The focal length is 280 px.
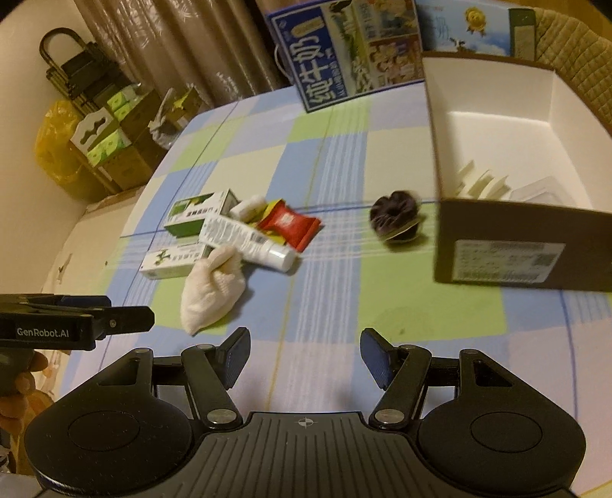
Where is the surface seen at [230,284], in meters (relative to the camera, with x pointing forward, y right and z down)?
(0.309, -0.082, 0.020)

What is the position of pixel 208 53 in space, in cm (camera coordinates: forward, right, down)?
(127.7, -56.6, -124.5)

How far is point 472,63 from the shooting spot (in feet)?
1.01

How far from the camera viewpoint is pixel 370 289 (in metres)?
0.29

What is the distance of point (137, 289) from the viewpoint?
0.41m

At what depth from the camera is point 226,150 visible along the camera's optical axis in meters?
0.55

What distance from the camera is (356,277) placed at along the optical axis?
30.3cm

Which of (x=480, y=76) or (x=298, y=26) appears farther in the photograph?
(x=298, y=26)

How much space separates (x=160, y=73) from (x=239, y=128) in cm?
144.7

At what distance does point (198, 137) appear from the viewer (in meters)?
0.64

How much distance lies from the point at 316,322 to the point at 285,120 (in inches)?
17.18

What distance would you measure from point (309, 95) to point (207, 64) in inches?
54.04

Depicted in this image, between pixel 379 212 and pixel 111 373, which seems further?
pixel 379 212

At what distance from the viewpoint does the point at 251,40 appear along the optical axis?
3.800 feet

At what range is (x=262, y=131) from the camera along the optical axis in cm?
54.4

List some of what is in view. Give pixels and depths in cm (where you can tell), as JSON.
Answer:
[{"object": "red packet", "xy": [291, 224], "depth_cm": 34.7}, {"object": "long white box", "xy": [174, 260], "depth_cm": 37.4}, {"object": "blue milk carton", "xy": [340, 53], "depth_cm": 42.8}, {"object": "yellow bag", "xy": [53, 145]}, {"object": "white cloth pouch", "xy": [212, 292], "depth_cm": 29.3}, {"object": "white tube", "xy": [249, 241], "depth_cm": 33.9}]

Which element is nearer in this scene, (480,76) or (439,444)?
(439,444)

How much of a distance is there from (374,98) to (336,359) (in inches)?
19.54
